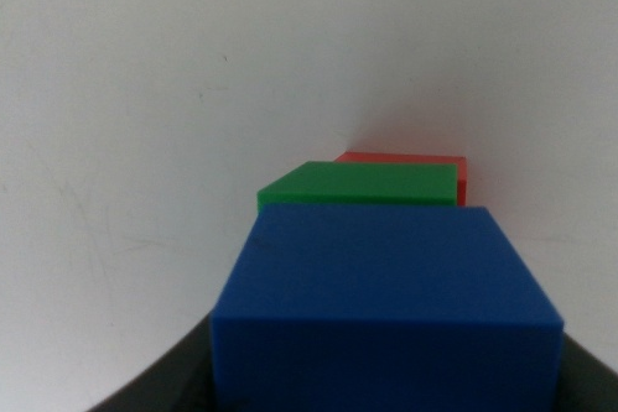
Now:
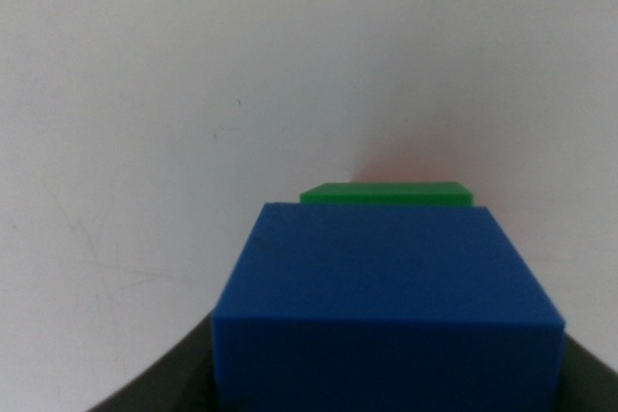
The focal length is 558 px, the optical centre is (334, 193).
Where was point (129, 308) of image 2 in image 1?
[122, 274]
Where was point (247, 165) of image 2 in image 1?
[236, 129]
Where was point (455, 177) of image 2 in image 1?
[462, 146]
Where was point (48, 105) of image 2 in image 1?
[30, 63]
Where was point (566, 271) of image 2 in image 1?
[583, 253]
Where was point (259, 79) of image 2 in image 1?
[247, 34]
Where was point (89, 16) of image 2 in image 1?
out of view
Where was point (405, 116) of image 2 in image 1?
[408, 77]
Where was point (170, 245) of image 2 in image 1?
[160, 212]
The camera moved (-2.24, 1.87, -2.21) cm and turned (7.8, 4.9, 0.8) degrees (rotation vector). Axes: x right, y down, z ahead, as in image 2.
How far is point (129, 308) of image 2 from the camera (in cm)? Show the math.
In image 1: (122, 274)
Lens distortion: small
With the camera's turn undone = (122, 274) rotated by (-7.8, -4.9, -0.8) degrees = (60, 362)
Shift in x = 60 − 129 = -69 px
Pixels from centre = 60 − 334 = -274 px
Depth = (focal length × move right − pixels from centre × move ahead) ÷ shift = (558 × (-2.24) − (-274) × (-2.21)) ÷ (-69) = (-1249.92 − 605.54) ÷ (-69) = -1855.46 ÷ (-69) = 26.9 cm
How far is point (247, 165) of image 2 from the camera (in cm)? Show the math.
In image 1: (236, 129)
Lens distortion: small
With the camera's turn undone = (236, 129) rotated by (-7.8, -4.9, -0.8) degrees = (186, 207)
Shift in x = 186 − 247 = -61 px
Pixels from centre = 186 − 334 = -148 px
Depth = (focal length × move right − pixels from centre × move ahead) ÷ shift = (558 × (-2.24) − (-148) × (-2.21)) ÷ (-61) = (-1249.92 − 327.08) ÷ (-61) = -1577 ÷ (-61) = 25.9 cm
